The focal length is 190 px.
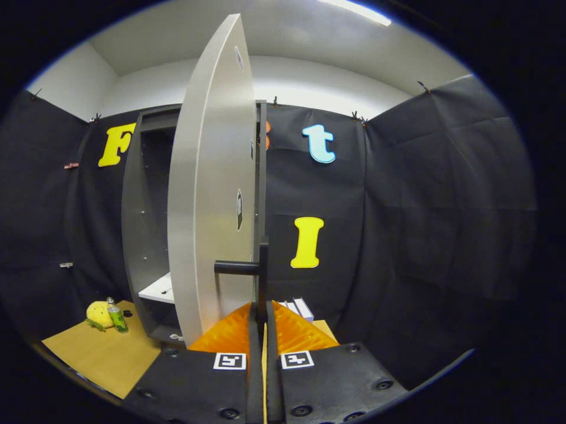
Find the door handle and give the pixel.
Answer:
(262, 274)

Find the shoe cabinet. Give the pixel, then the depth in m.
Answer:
[146, 224], 0.496 m

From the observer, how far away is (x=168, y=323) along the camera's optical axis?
0.476 meters

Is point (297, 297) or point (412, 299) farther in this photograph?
point (297, 297)

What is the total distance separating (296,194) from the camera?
0.913 metres

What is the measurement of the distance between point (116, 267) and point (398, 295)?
1.402 meters

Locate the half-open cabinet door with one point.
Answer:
(211,194)

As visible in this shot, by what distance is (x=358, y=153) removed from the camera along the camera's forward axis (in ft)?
3.272

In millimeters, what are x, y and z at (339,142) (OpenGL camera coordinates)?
(323, 442, -978)

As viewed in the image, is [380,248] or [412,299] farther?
[380,248]

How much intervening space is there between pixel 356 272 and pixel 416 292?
0.389 metres

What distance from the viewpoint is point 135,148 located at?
413 millimetres

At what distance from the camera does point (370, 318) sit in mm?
801

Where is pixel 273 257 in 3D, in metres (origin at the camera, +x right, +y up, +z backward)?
(-0.042, -0.239, -0.873)

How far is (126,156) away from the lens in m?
0.710

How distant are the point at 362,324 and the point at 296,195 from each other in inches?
34.96

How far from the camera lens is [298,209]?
0.910 m

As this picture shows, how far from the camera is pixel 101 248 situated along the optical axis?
659mm

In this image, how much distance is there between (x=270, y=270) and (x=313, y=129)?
0.853m
